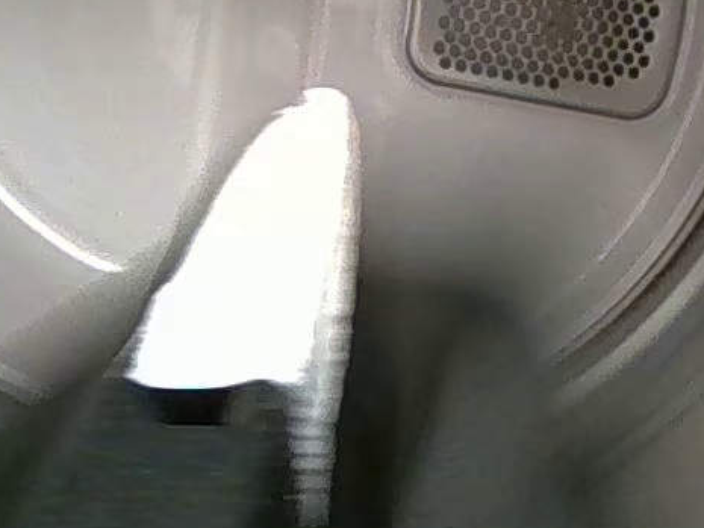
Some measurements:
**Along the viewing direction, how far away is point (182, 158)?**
23.8 inches.

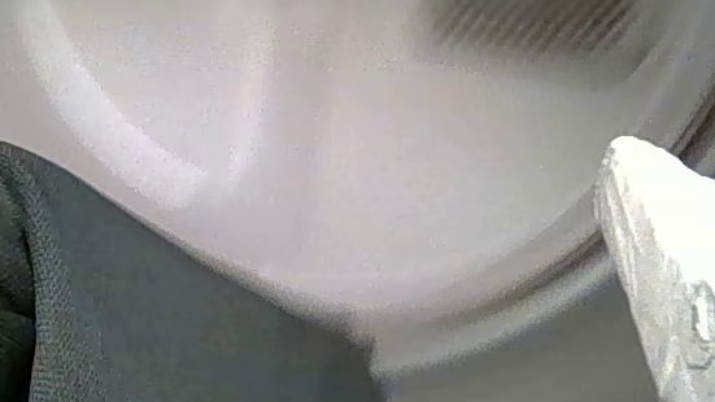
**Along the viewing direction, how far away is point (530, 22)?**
24.3 inches.

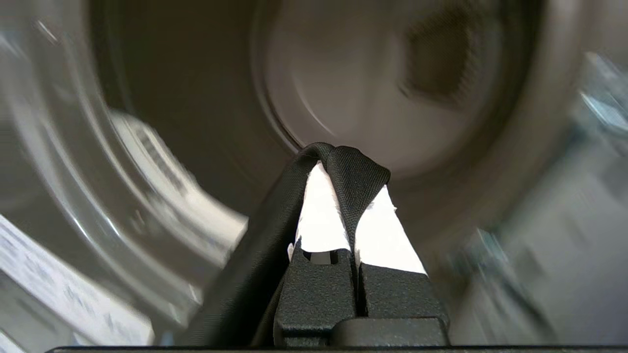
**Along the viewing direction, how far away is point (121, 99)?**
13.6 inches.

